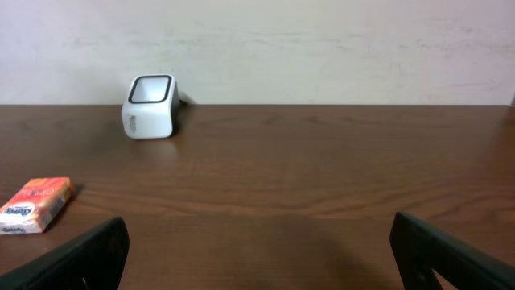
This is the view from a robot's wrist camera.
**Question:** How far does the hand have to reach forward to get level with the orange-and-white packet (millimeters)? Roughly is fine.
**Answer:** 160

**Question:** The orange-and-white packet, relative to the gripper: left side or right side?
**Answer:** left

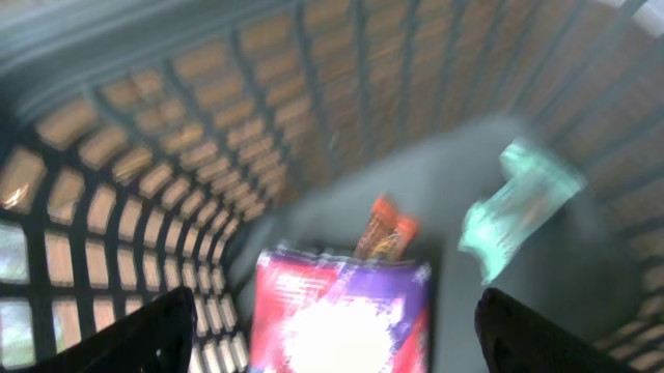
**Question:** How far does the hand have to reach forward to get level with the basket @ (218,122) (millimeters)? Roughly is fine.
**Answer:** 142

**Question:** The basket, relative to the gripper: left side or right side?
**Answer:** left

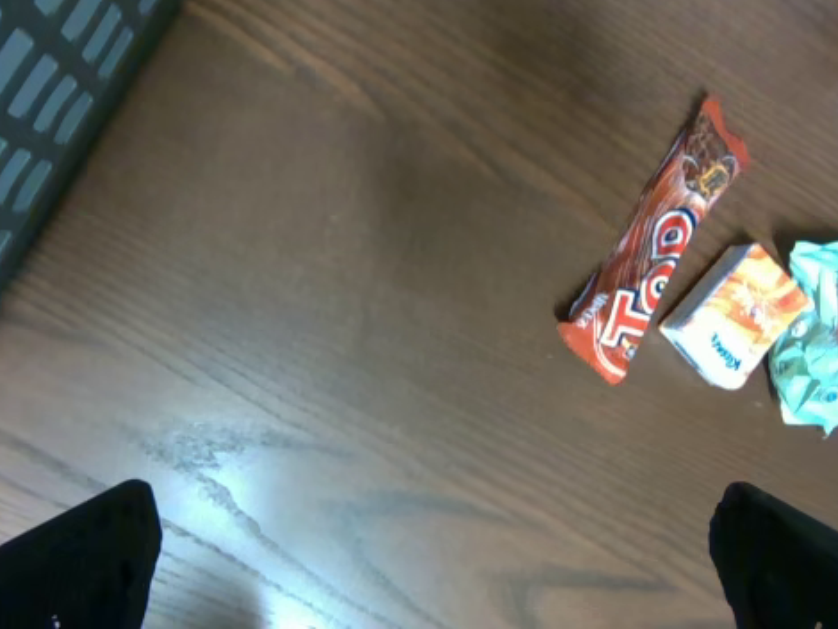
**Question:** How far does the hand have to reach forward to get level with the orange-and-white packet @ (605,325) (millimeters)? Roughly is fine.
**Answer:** 217

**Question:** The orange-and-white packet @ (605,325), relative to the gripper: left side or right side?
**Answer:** right

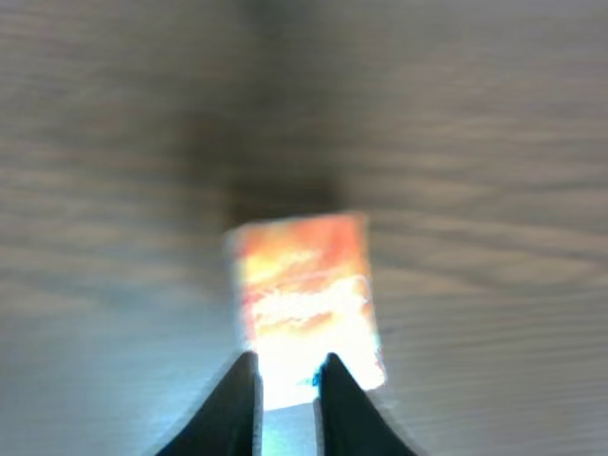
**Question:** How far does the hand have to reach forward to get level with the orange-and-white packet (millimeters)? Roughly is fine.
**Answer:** 69

